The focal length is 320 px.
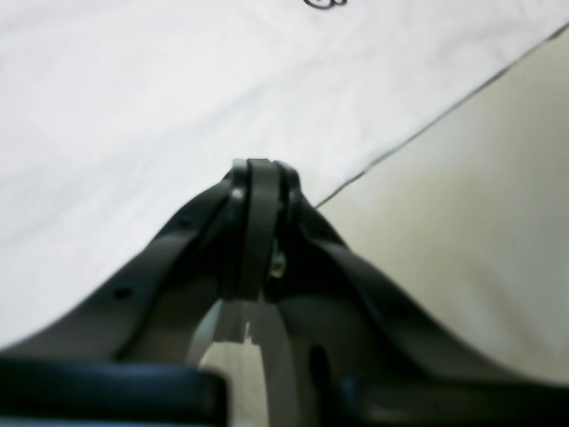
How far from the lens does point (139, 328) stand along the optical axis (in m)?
0.05

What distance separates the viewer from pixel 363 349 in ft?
0.21

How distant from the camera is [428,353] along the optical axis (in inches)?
2.21

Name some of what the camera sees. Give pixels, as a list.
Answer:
- shirt (109, 89)
- bare table (494, 208)

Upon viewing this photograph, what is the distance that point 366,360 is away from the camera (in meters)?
0.06

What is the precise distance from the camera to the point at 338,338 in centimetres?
7.3

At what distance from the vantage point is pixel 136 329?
0.05m

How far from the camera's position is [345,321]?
7.1cm
